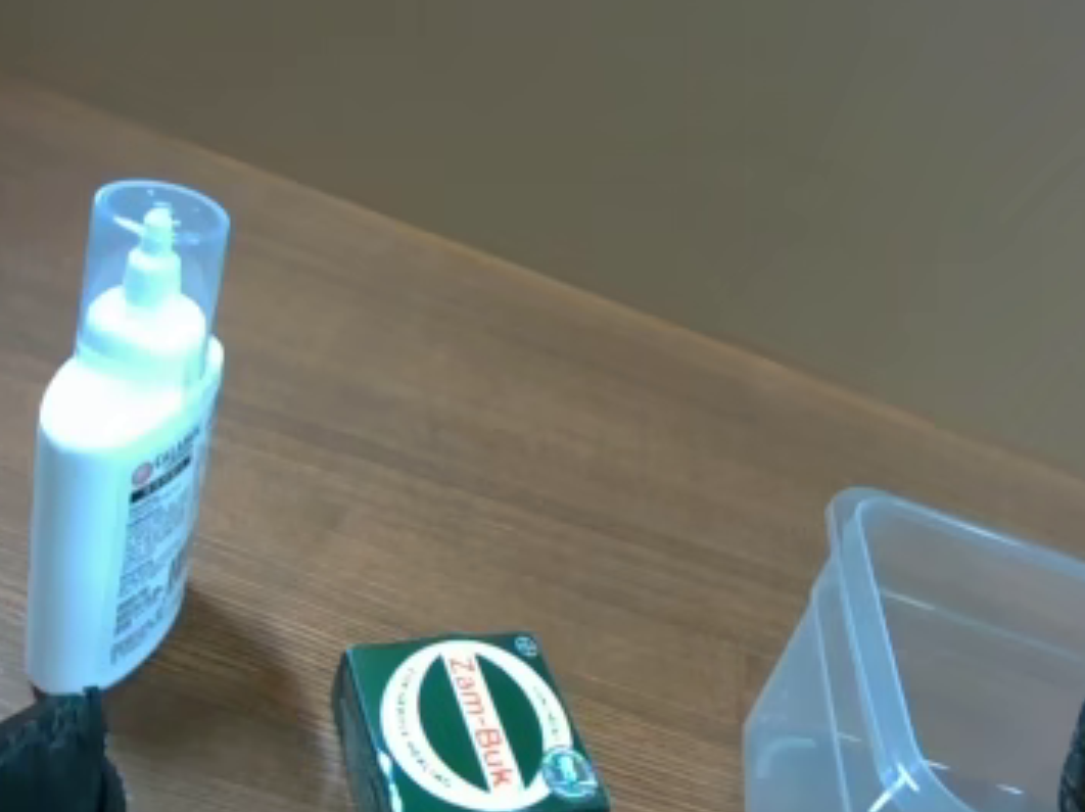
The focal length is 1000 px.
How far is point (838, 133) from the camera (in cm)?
56.7
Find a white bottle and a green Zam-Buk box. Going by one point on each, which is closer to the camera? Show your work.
White bottle: at (133, 393), depth ≈ 23.0 cm
Green Zam-Buk box: at (479, 795), depth ≈ 25.9 cm
Compare the depths: 23.0 < 25.9
Closer to the camera: white bottle
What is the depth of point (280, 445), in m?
0.395
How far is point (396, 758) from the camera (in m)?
0.259
